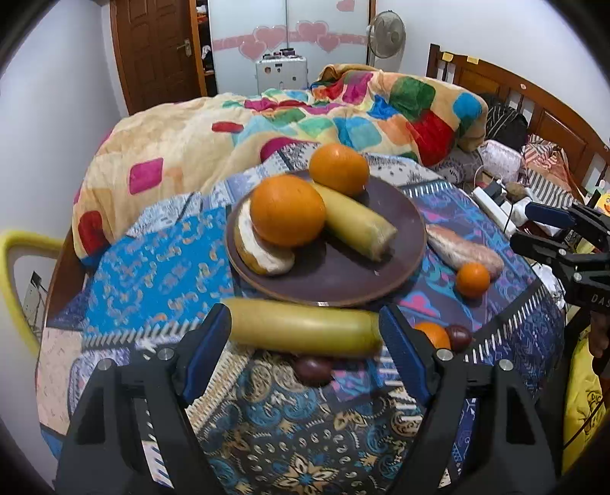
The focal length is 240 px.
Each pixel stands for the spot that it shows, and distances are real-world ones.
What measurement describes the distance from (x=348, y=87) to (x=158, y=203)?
80.3cm

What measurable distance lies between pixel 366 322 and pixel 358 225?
0.264 ft

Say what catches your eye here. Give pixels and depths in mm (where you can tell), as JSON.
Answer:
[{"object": "brown plate", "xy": [381, 274], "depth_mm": 182}, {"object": "long yellow-green banana", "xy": [305, 331], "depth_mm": 136}, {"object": "colourful blanket", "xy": [343, 114], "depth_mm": 554}, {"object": "pale wedge", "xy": [259, 255], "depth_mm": 180}, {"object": "small orange", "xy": [433, 335]}]

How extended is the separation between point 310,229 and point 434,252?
13.2cm

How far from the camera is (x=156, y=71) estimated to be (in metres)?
1.459

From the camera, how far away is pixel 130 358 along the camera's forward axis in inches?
5.63

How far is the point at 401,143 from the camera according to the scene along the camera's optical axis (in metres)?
0.501

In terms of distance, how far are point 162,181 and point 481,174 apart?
1.028 m

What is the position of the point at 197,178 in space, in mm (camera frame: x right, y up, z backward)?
(-211, 130, -410)

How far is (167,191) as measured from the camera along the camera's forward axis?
0.395 m

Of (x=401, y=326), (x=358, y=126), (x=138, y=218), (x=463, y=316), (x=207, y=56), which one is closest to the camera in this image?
(x=401, y=326)

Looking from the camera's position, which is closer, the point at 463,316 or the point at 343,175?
the point at 463,316

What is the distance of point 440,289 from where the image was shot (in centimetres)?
18.2

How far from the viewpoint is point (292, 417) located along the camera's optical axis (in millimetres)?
123

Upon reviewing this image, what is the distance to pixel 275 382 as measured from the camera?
14.0 centimetres

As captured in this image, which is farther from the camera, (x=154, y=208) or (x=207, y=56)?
(x=207, y=56)

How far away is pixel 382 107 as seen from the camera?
2.007 ft

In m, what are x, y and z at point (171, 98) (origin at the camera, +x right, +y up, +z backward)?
(-1.361, 1.496, -1.736)
